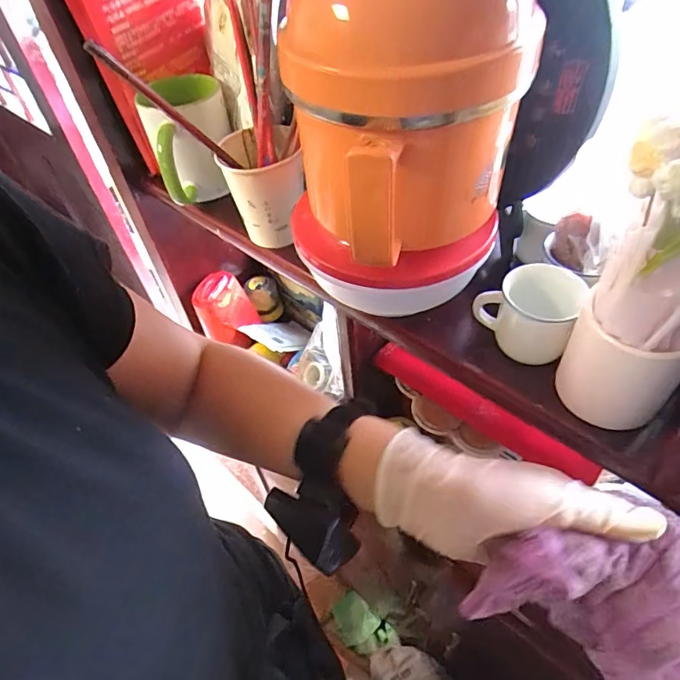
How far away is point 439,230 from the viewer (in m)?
0.30

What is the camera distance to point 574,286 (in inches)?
12.85

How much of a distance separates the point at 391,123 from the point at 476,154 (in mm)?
56

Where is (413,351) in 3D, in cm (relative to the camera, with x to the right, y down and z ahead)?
(5.7, 0.9, 37.5)

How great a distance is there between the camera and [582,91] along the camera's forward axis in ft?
1.00

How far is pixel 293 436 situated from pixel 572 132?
0.28m

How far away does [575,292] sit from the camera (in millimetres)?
328

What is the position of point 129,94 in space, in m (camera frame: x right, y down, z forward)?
(-0.197, -0.230, 0.451)

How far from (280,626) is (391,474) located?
189 mm

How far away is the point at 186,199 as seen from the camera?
47.0cm

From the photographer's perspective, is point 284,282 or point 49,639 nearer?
point 49,639

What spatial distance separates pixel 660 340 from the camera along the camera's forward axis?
0.794 ft

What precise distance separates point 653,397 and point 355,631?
108.0cm

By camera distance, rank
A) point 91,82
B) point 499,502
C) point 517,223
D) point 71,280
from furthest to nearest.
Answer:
point 91,82, point 517,223, point 499,502, point 71,280

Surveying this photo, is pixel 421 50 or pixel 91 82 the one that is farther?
pixel 91 82

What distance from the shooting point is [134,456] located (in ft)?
0.72

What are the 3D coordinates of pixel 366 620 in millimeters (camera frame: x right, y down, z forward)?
(61, 656, 1123)

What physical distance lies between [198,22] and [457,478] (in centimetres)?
50.0

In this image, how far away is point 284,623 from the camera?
0.38m

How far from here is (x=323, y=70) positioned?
23.6 cm

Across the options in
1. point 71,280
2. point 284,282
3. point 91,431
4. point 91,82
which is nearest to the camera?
point 91,431

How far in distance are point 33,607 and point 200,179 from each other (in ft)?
1.36

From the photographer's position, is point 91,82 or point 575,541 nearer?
point 575,541
